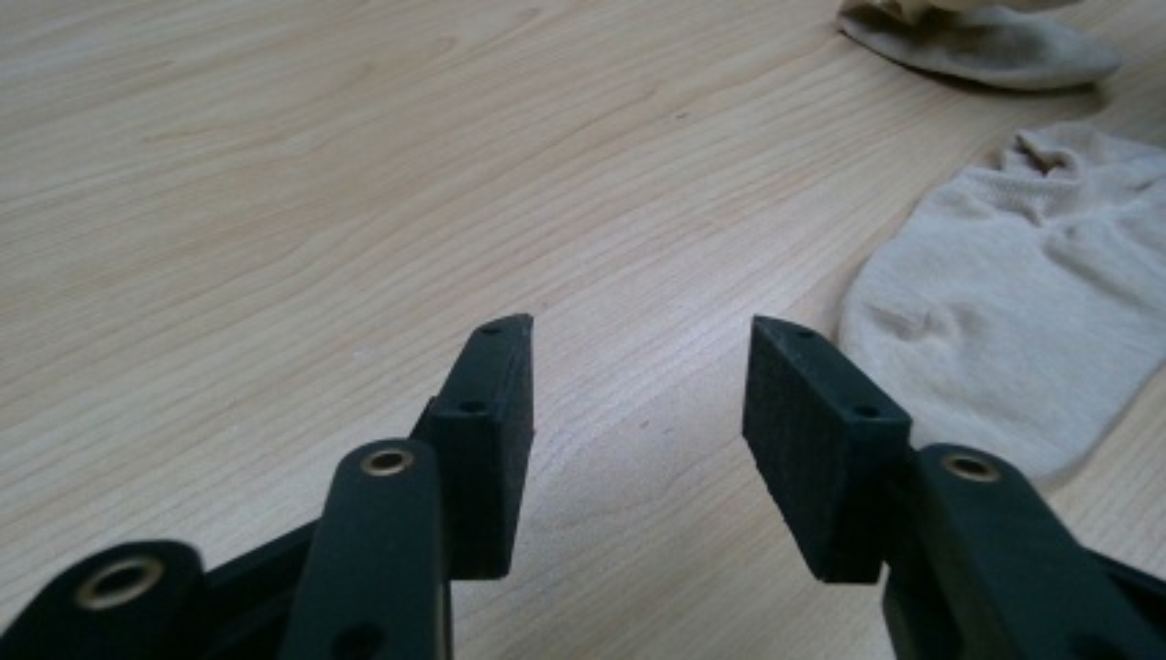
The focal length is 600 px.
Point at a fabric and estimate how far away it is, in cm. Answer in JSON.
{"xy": [1002, 328], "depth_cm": 18.1}
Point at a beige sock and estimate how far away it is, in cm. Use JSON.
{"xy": [996, 48], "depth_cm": 27.2}
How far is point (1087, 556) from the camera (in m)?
0.05
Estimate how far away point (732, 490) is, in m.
0.15
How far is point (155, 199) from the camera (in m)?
0.22
